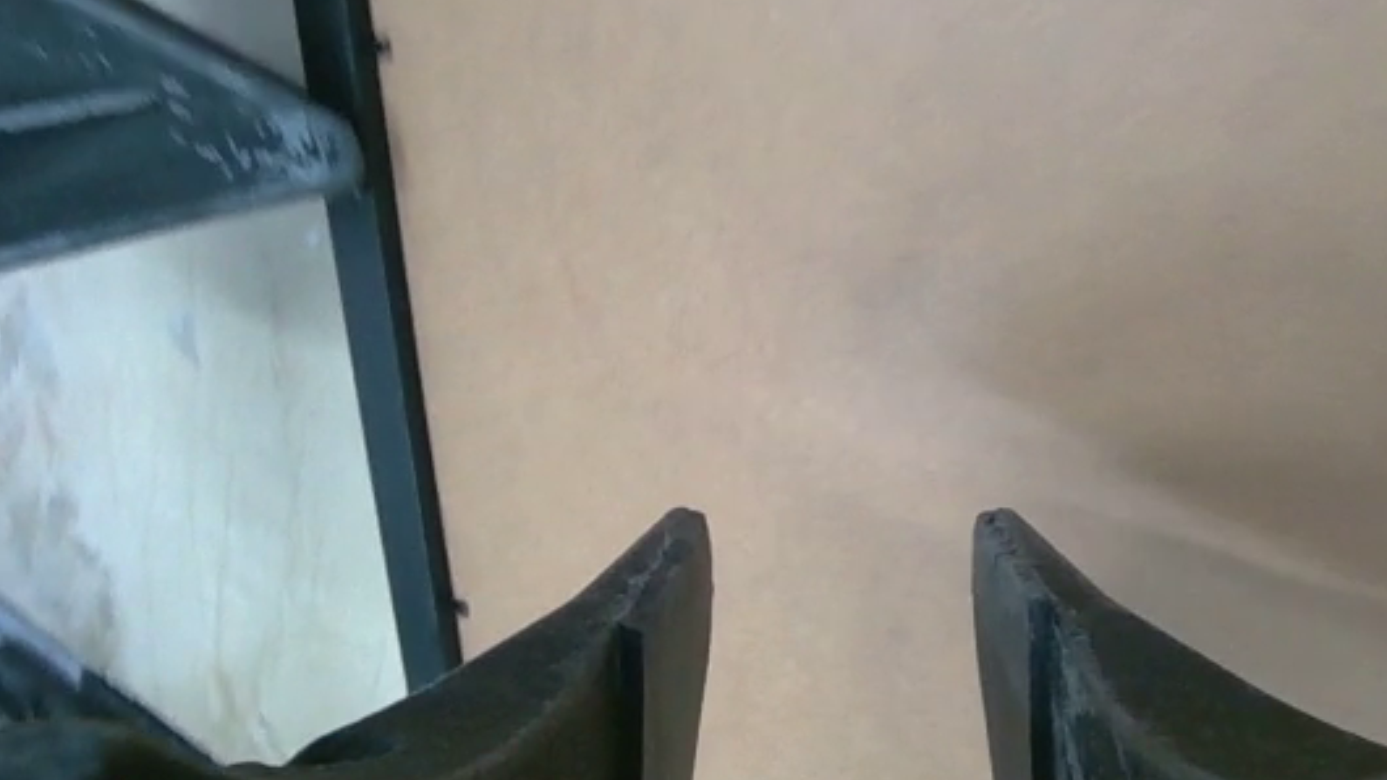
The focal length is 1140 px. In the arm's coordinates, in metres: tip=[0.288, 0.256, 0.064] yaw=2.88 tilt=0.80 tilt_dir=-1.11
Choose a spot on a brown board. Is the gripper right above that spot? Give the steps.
Brown board: at (1189, 111)
Spot straight below the gripper: (967, 456)
Error right in the picture ~ 0.030 m
Error up in the picture ~ 0.053 m
Picture right, in the arm's axes = (cos(yaw), sin(yaw)) = (cos(2.88), sin(2.88)) = (-0.966, 0.259)
Picture up, in the arm's axes = (-sin(yaw), cos(yaw)) = (-0.259, -0.966)
Move = error right * picture right + error up * picture up = 0.030 * (-0.966, 0.259) + 0.053 * (-0.259, -0.966) = (-0.043, -0.043) m
Goal = tip + move = (0.288, 0.256) + (-0.043, -0.043) = (0.245, 0.213) m
Length of the move = sqrt((-0.043)**2 + (-0.043)**2) = 0.061 m
Lined up (within 0.02 m)? 0.061 >= 0.02, so no
